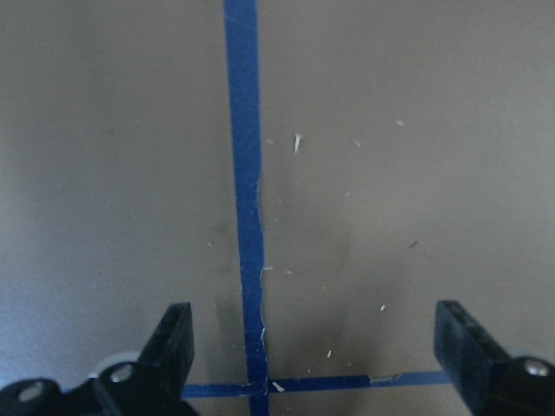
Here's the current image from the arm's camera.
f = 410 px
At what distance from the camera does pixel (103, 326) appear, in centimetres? ~17.7 centimetres.
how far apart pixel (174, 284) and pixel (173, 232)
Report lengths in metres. ~0.025 metres.
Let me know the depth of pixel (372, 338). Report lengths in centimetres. ~18.7 centimetres.
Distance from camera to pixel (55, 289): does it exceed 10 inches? No.
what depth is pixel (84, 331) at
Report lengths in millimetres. ~177 millimetres.
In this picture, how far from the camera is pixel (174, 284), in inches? ~6.6 inches.
